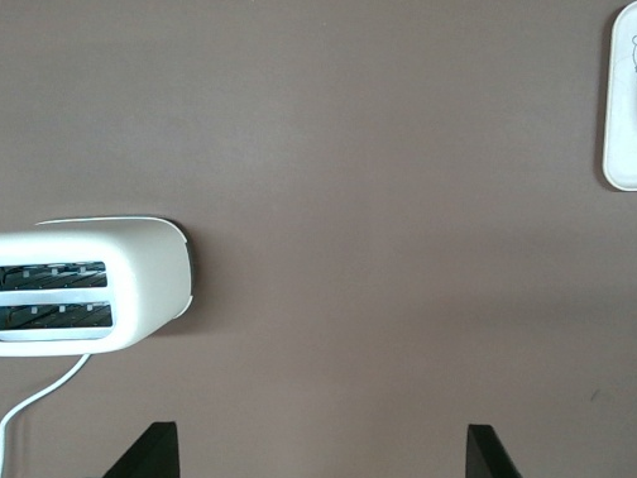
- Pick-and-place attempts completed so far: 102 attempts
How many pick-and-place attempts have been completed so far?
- 102 attempts
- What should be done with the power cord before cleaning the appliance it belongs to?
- Unplug it
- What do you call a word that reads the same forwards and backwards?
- A palindrome
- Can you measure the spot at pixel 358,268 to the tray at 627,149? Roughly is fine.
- About 37 centimetres.
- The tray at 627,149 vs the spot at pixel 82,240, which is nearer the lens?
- The spot at pixel 82,240.
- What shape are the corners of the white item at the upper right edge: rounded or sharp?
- Rounded
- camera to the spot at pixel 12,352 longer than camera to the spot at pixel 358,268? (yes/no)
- No.
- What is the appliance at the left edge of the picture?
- A white toaster
